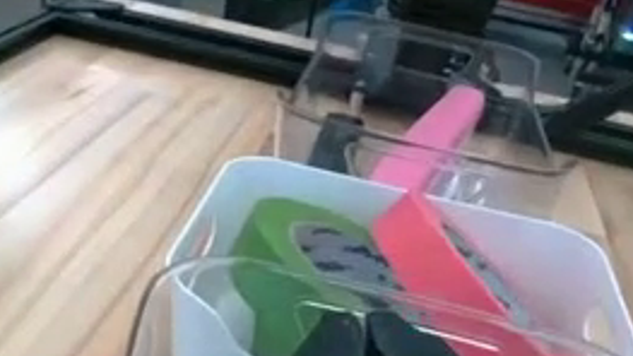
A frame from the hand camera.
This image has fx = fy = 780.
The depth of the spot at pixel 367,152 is 529 mm.
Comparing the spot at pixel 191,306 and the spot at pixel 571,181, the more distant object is the spot at pixel 571,181.
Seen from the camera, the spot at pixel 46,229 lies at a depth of 464 mm.
